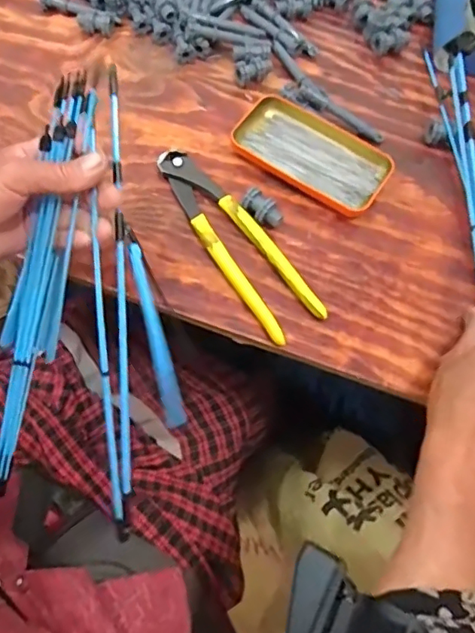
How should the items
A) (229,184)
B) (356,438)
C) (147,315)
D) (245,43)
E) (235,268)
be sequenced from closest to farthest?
1. (147,315)
2. (235,268)
3. (229,184)
4. (245,43)
5. (356,438)

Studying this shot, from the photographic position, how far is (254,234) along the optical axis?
479 millimetres

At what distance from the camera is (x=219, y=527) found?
23.73 inches

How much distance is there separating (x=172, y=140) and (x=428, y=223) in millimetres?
256

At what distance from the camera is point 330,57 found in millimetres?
588

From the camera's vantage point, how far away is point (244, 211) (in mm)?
479

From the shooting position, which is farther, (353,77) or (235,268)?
(353,77)

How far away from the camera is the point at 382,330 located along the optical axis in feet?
1.54

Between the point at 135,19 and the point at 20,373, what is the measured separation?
40.4cm

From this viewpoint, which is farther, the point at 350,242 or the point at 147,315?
the point at 350,242

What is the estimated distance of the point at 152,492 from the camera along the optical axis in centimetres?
58.5

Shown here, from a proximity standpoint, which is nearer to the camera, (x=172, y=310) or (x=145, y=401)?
(x=172, y=310)

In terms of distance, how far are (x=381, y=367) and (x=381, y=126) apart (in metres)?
0.26

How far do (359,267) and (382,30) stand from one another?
29.0 centimetres

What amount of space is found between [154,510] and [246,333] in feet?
0.80

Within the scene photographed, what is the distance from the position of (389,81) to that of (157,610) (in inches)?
23.28

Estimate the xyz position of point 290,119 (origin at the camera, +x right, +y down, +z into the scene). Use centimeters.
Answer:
(5.3, -19.8, 53.4)

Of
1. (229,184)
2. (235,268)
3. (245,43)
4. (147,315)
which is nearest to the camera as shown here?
(147,315)

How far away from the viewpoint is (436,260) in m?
0.50

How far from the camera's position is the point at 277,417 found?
103.8 centimetres

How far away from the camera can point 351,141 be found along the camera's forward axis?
1.744 feet

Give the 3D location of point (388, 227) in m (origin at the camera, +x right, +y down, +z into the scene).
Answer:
(0.137, -0.083, 0.508)

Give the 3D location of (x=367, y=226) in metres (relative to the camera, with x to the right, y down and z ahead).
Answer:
(0.118, -0.084, 0.506)
